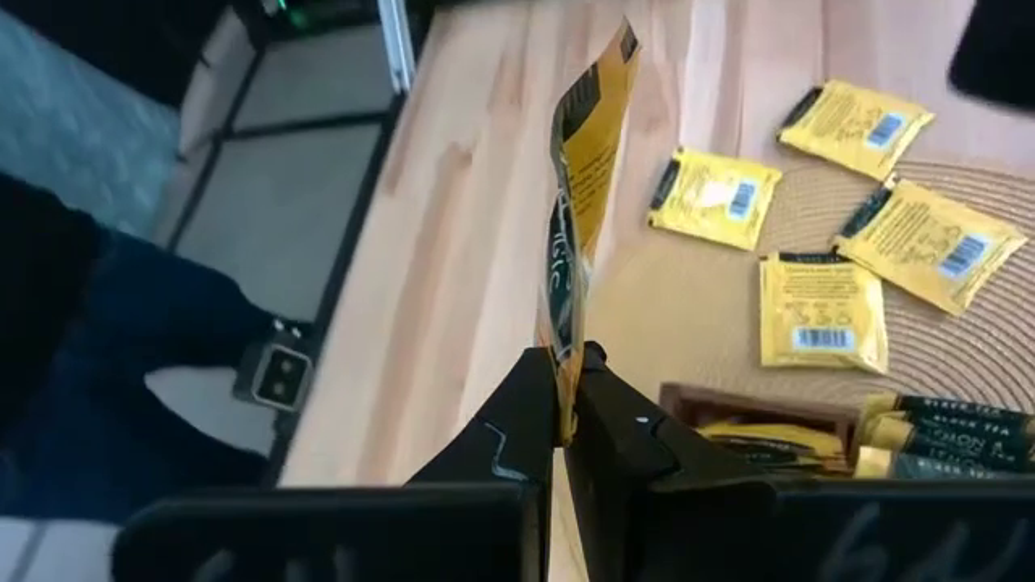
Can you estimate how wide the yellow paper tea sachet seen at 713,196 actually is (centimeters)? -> 7.4 centimeters
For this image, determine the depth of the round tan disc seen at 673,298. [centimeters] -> 35.2 centimeters
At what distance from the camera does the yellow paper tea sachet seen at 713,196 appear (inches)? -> 14.3 inches
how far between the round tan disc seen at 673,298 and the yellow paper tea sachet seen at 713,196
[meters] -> 0.078 meters
